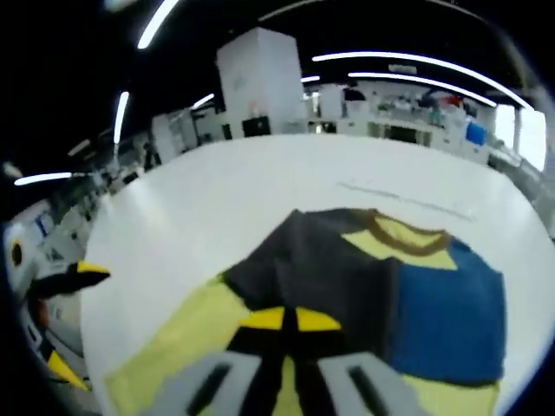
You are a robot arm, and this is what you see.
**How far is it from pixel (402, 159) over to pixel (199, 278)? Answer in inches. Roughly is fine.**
Approximately 24 in

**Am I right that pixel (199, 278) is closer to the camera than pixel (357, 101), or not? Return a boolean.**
True

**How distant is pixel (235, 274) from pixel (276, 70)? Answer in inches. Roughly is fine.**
Approximately 122 in

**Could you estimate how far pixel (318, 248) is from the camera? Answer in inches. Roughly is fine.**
Approximately 8 in

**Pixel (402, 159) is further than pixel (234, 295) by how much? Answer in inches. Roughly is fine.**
Approximately 12 in

